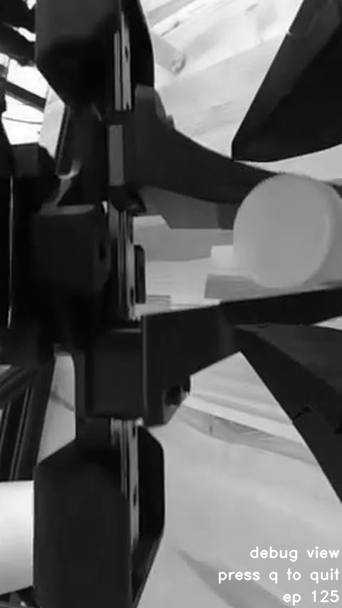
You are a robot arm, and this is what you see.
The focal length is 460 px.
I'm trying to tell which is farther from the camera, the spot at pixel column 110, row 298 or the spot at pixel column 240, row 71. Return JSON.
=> {"answer": "spot at pixel column 240, row 71"}
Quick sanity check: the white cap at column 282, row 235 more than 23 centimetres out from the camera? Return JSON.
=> {"answer": false}
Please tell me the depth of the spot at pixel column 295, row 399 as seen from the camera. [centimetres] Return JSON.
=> {"answer_cm": 7.4}
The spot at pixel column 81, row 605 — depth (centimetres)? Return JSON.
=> {"answer_cm": 10.2}
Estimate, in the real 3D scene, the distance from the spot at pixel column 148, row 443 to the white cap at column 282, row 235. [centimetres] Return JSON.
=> {"answer_cm": 7.5}
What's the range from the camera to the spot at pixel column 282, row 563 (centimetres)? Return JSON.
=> {"answer_cm": 28.9}
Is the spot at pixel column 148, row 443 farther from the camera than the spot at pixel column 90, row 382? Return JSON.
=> {"answer": true}
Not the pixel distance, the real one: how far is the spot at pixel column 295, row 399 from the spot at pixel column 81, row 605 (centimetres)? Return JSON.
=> {"answer_cm": 6.9}
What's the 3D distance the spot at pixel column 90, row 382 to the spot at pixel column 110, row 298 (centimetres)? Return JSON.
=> {"answer_cm": 2.4}
